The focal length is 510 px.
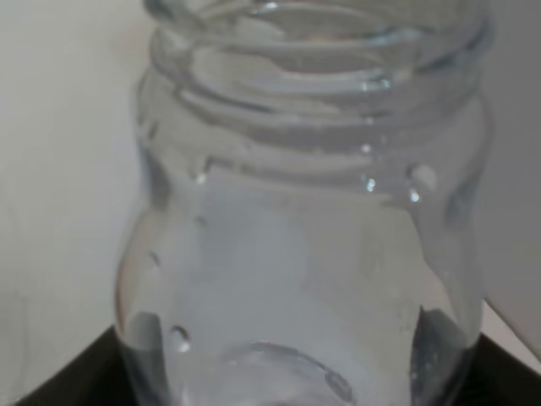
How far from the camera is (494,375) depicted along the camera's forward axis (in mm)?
85

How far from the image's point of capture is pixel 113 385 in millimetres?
106

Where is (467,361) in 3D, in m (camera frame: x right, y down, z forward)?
(0.034, 0.028, 0.092)

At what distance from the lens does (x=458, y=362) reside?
9.5 centimetres

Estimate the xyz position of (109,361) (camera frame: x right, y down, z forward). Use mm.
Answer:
(-32, 31, 103)

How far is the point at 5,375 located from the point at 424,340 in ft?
0.659

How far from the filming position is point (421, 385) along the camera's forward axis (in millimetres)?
114

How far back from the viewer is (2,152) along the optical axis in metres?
0.273

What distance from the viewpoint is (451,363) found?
98 mm

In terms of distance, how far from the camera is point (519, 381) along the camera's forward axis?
3.26 inches

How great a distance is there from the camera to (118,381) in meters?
0.109

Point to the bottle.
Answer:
[304,212]
